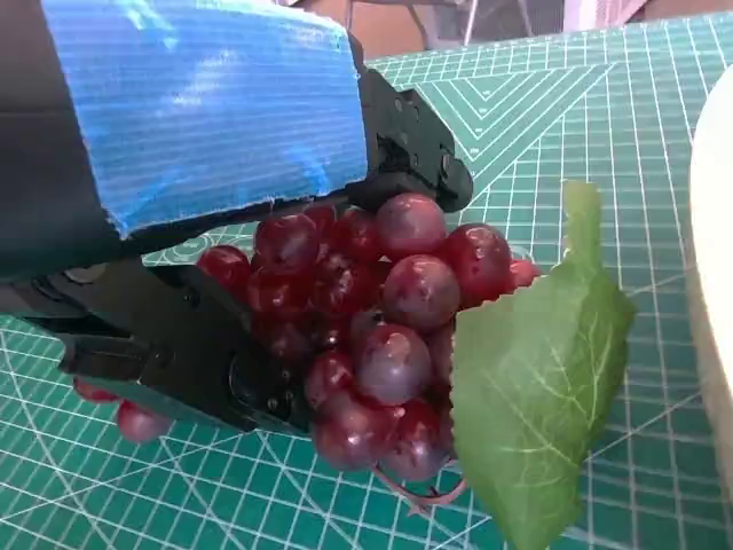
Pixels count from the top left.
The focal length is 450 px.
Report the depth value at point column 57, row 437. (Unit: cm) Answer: 17.0
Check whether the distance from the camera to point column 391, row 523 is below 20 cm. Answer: Yes
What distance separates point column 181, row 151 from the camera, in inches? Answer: 2.2
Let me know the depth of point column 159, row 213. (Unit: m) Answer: 0.055
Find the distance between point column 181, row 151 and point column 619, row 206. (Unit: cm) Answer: 16.8
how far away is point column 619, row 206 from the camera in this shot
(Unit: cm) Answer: 17.2
